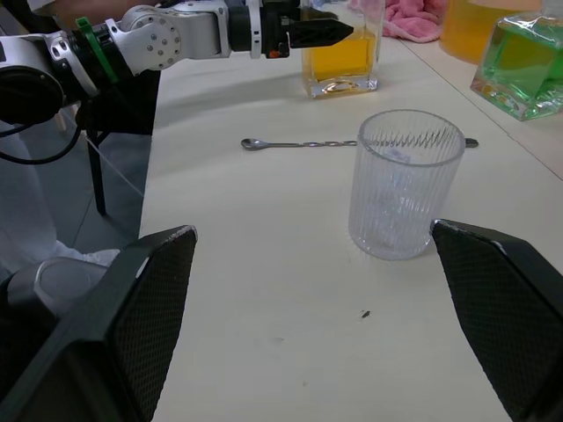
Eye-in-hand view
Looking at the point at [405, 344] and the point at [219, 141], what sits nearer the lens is the point at [405, 344].
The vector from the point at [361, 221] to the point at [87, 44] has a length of 31 cm.
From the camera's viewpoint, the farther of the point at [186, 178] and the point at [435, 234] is the point at [186, 178].
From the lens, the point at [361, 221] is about 26 cm away.
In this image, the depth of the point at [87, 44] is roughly 33 cm.
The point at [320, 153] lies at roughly 37 cm from the camera.
